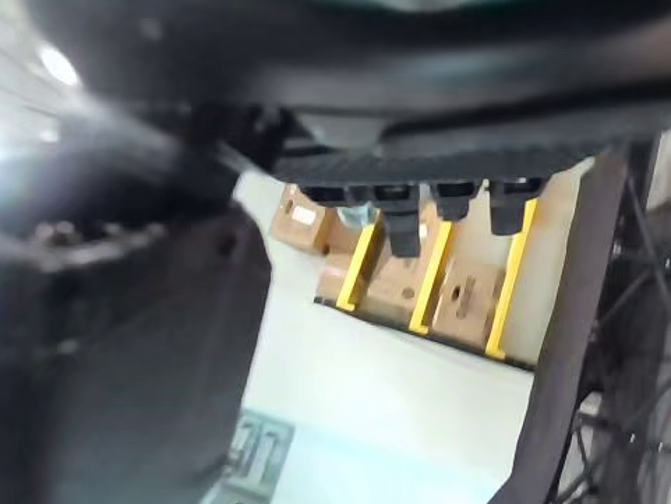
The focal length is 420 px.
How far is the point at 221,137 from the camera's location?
0.182 feet

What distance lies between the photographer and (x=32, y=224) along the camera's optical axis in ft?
0.15

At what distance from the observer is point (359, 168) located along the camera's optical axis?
6.6 cm

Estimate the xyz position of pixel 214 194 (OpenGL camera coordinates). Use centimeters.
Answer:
(-1.6, 0.8, -6.0)

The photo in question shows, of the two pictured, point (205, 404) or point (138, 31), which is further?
point (205, 404)

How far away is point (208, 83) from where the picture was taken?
5.1 cm

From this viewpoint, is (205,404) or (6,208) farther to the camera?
(205,404)

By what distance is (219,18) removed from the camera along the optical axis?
0.152 feet

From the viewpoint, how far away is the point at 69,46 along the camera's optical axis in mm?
51

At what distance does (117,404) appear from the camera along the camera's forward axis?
5.6cm

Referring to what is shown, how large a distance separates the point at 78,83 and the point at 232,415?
2.22 inches

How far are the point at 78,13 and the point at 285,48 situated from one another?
2.1 centimetres

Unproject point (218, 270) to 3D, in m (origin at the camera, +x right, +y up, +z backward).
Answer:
(-0.017, -0.003, -0.063)

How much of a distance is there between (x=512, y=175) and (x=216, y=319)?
5.4 cm

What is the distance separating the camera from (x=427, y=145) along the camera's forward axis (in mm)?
58

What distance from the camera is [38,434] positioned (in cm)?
4.9

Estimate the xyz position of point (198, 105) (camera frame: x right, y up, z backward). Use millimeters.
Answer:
(-16, 17, -53)

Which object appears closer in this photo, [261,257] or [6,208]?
[6,208]

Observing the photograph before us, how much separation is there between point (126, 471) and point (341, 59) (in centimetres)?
6.2
